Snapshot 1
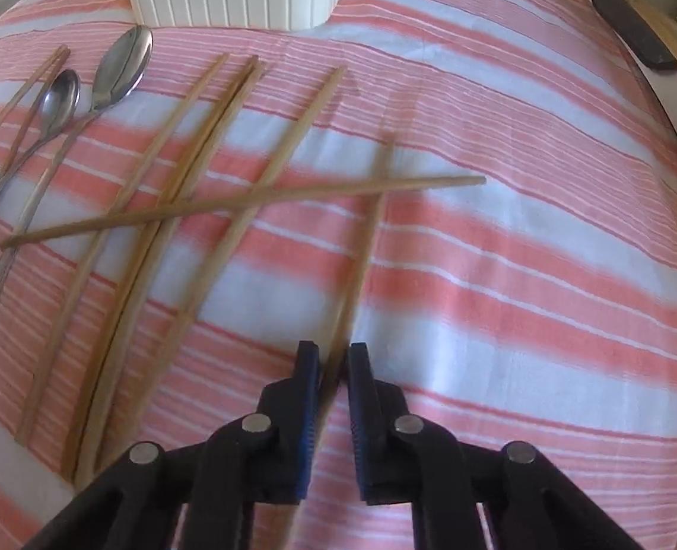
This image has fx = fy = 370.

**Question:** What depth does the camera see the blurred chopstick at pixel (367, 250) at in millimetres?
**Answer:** around 145 mm

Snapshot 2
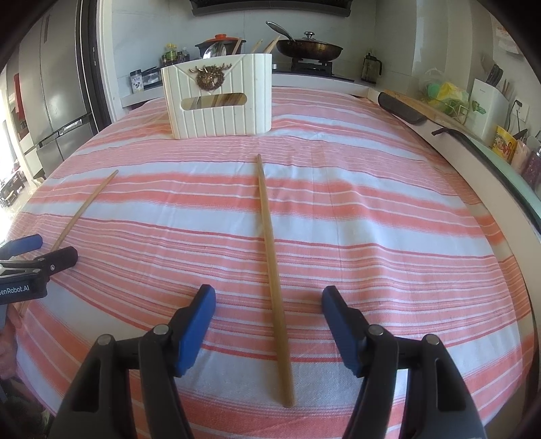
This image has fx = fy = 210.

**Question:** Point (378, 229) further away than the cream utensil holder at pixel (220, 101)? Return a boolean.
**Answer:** false

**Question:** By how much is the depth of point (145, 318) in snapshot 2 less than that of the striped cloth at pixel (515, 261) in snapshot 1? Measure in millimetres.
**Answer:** 44 mm

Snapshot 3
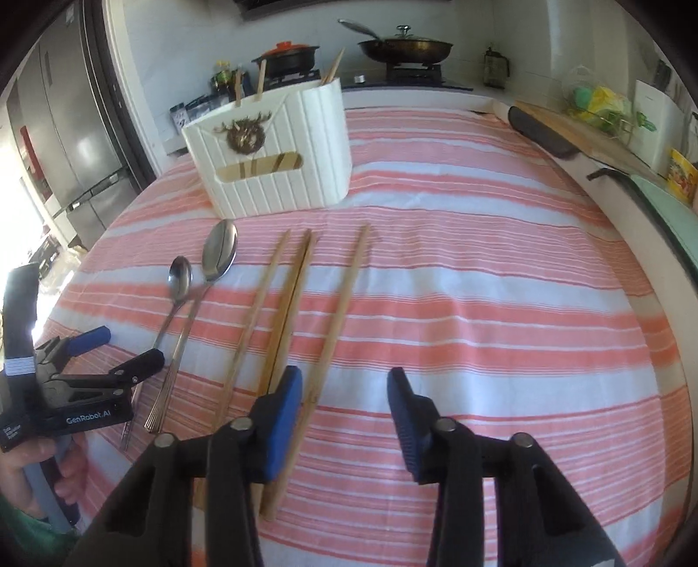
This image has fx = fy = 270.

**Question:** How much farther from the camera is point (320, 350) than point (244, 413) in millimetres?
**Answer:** around 22 mm

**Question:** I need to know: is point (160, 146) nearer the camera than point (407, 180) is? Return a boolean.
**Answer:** false

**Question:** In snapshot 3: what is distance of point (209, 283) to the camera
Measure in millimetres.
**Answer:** around 219 mm

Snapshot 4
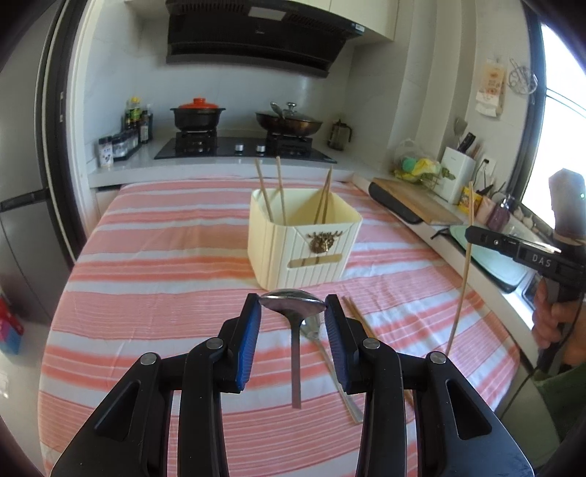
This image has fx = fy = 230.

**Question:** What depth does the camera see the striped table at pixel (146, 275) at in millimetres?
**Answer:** around 326 mm

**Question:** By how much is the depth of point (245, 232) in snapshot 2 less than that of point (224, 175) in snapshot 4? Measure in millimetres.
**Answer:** 558 mm

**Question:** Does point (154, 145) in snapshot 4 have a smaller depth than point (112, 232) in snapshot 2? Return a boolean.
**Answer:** false

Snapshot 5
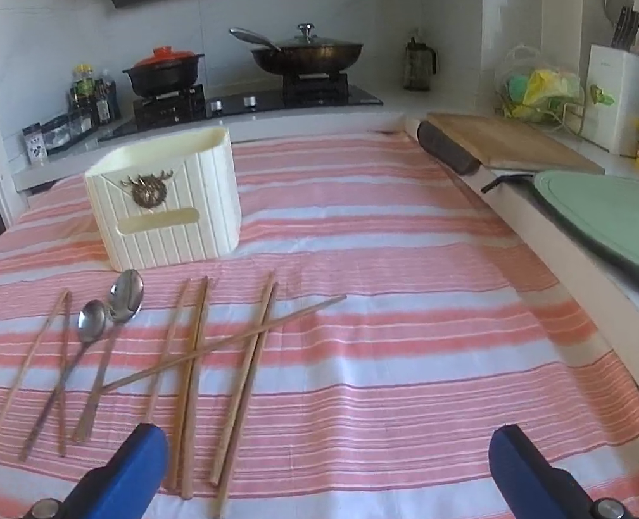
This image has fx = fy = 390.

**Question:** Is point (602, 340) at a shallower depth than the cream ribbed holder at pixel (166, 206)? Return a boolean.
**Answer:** true

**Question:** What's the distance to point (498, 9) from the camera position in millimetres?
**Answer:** around 785 mm

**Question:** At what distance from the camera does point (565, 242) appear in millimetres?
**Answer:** around 329 mm

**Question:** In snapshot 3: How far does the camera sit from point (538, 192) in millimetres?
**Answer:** around 248 mm

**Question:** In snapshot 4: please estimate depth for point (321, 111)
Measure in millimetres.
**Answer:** around 1232 mm

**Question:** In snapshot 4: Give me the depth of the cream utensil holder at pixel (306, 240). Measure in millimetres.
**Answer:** around 317 mm

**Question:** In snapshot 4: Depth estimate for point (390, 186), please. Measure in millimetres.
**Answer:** around 746 mm

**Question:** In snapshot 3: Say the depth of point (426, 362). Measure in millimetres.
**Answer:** around 150 mm

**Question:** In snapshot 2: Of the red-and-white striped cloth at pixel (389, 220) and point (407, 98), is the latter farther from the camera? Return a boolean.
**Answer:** true

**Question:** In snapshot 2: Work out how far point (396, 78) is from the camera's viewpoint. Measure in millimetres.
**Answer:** around 632 mm

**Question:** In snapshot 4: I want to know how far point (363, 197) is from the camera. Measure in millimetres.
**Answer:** around 801 mm

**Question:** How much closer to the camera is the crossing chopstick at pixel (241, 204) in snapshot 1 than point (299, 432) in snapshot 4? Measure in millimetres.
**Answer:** 36 mm

